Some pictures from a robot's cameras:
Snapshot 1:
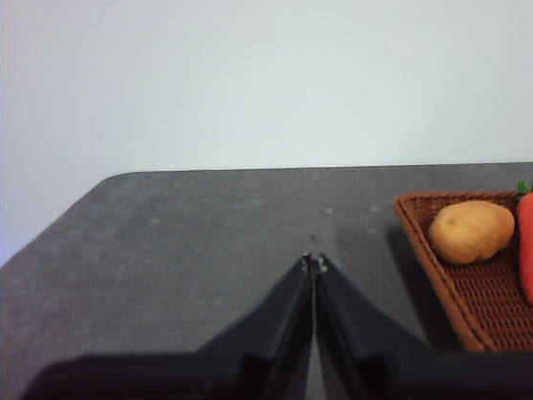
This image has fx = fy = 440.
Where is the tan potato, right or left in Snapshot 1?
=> Right
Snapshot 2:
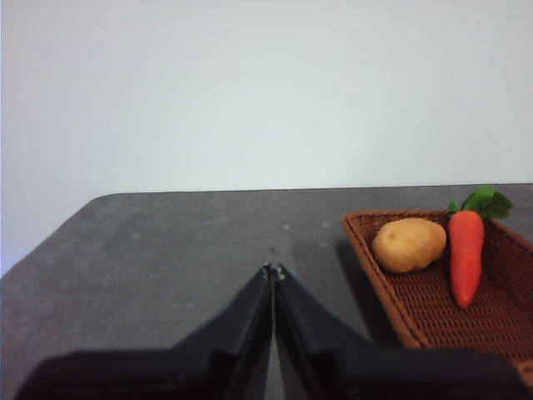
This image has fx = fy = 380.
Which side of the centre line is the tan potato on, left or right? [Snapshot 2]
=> Right
